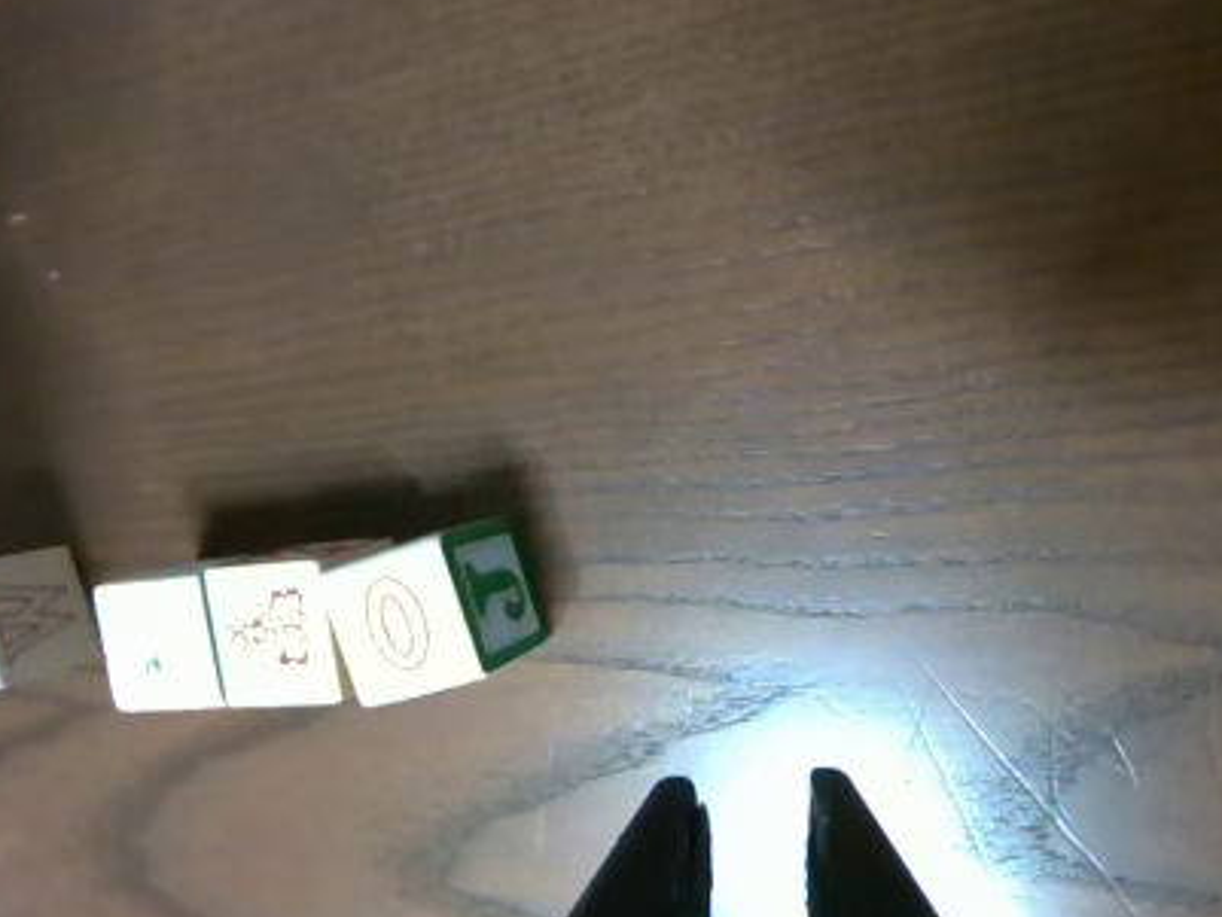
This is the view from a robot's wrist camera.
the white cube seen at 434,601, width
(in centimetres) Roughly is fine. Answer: 3 cm.
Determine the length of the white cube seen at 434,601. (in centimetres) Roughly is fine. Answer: 4 cm.
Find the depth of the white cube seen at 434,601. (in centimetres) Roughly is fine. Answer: 19 cm.
